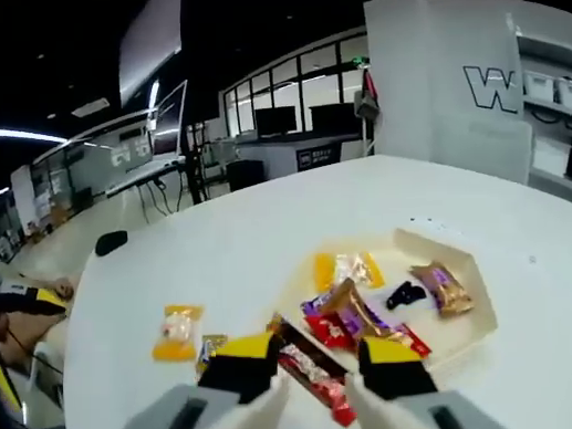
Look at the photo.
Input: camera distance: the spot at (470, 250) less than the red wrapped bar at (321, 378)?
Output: no
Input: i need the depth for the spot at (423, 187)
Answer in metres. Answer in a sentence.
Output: The distance between the lens and the spot at (423, 187) is 0.535 m.
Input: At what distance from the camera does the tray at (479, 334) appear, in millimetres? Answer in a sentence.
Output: The tray at (479, 334) lies at roughly 118 mm from the camera.
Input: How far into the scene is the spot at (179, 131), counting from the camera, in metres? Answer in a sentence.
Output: The z-distance from the camera to the spot at (179, 131) is 0.596 m.
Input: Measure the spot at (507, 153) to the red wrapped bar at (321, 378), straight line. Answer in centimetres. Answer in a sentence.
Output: The segment joining the spot at (507, 153) and the red wrapped bar at (321, 378) has a length of 242.7 cm.
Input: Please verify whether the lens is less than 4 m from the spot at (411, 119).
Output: yes
